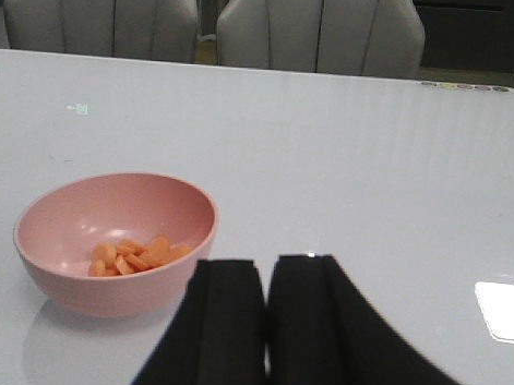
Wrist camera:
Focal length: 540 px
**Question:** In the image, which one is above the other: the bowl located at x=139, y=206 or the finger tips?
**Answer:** the bowl located at x=139, y=206

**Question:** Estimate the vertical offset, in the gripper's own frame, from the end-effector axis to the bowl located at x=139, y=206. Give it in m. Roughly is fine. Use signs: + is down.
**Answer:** 0.12

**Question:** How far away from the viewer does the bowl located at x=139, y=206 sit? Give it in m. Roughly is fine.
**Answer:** 0.43

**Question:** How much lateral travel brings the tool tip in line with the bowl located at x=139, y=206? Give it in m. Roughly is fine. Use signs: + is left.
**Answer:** 0.10

